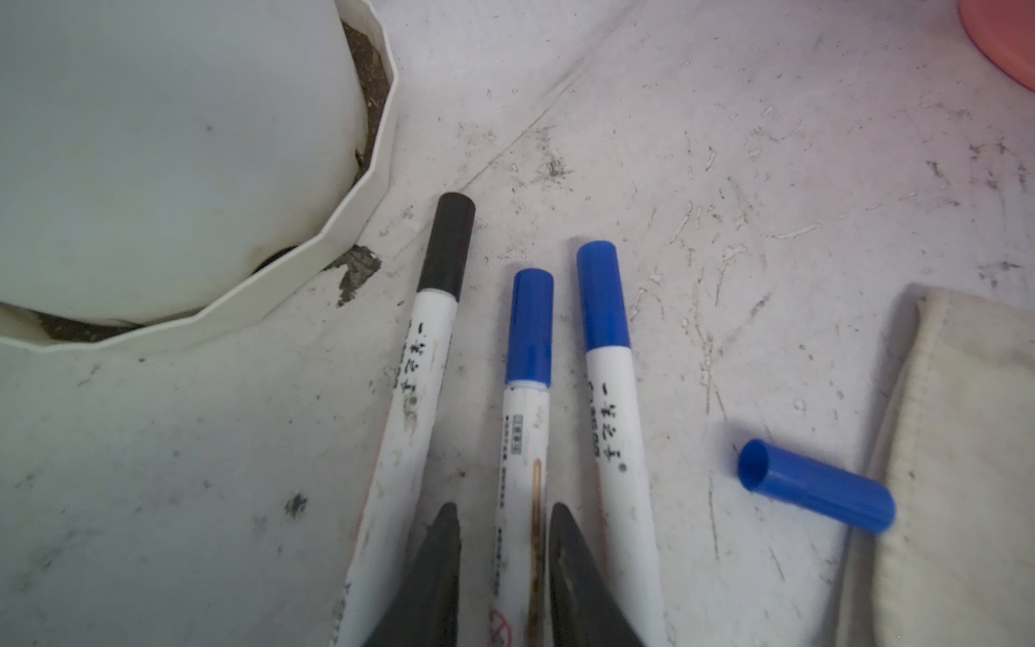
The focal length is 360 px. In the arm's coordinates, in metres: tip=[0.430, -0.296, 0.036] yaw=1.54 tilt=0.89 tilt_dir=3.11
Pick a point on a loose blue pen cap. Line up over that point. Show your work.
Loose blue pen cap: at (815, 486)
Going straight down, the gripper lands at: (504, 528)
Gap right in the image ≈ 0.083 m
Gap up in the image ≈ 0.009 m
Image right, in the arm's axes = (cos(yaw), sin(yaw)) = (cos(1.54), sin(1.54)) = (0.031, 1.000)
Image up, in the arm's axes = (-sin(yaw), cos(yaw)) = (-1.000, 0.031)
Move = gap right · image right + gap up · image up = 0.083 · (0.031, 1.000) + 0.009 · (-1.000, 0.031) = (-0.006, 0.083) m
Target = tip + move = (0.430, -0.296) + (-0.006, 0.083) = (0.424, -0.213) m
Distance to move = √((-0.006)² + 0.083²) = 0.083 m
Lined up already (within 0.02 m)? 0.083 ≥ 0.02, so no
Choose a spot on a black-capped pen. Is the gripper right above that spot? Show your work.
Black-capped pen: at (442, 252)
Going straight down, the gripper lands at: (504, 528)
Gap right in the image ≈ -0.019 m
Gap up in the image ≈ 0.074 m
Image right, in the arm's axes = (cos(yaw), sin(yaw)) = (cos(1.54), sin(1.54)) = (0.031, 1.000)
Image up, in the arm's axes = (-sin(yaw), cos(yaw)) = (-1.000, 0.031)
Move = gap right · image right + gap up · image up = -0.019 · (0.031, 1.000) + 0.074 · (-1.000, 0.031) = (-0.075, -0.017) m
Target = tip + move = (0.430, -0.296) + (-0.075, -0.017) = (0.355, -0.313) m
Distance to move = √((-0.075)² + (-0.017)²) = 0.077 m
Lined up (within 0.02 m)? 0.077 ≥ 0.02, so no
